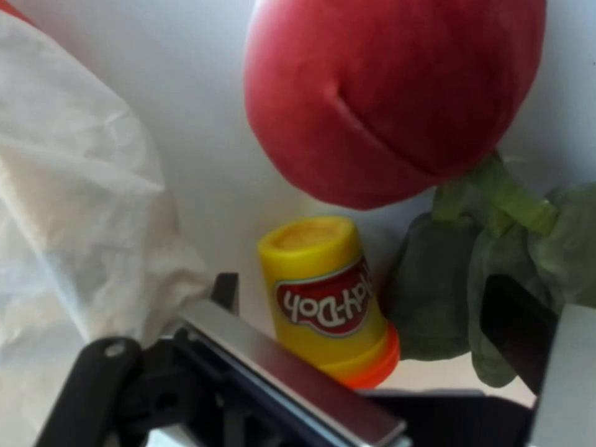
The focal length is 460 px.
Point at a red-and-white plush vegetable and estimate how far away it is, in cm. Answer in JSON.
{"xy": [392, 93], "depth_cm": 10.1}
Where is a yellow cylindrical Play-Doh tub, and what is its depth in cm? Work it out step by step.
Pixel: (319, 292)
Endpoints: (274, 327), (372, 290)
Size in pixels = sqrt((372 - 274)**2 + (327 - 290)**2) = 105 px
Real size ~ 3.8 cm
Depth = focal length * real size / size in pixels = 460 * 3.8 / 105 = 16.6 cm
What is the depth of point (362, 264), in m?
0.164
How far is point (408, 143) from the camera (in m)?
0.107
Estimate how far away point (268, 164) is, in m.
0.178
